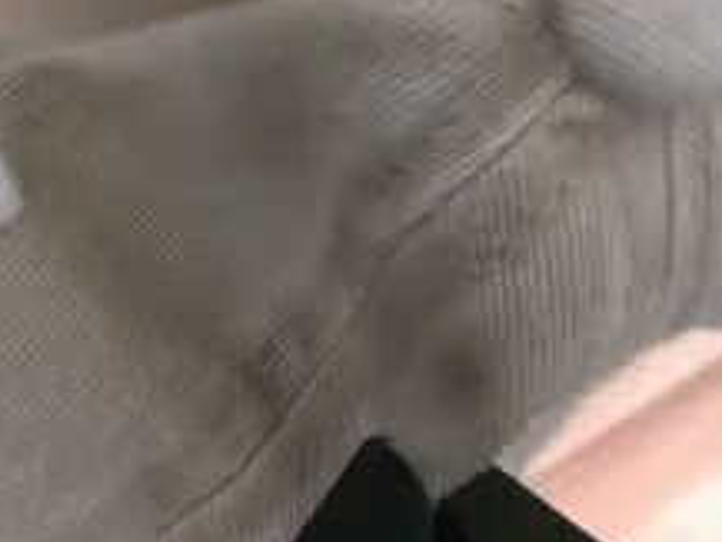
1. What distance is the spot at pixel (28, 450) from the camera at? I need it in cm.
11.4 centimetres
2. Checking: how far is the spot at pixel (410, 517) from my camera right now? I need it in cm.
8.5 centimetres
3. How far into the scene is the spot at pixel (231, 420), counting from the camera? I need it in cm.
11.5 centimetres
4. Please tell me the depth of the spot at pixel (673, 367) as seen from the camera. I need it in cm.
33.7 centimetres
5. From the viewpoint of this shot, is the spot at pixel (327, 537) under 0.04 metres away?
no
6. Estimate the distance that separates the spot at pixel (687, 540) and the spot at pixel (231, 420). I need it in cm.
29.5 centimetres
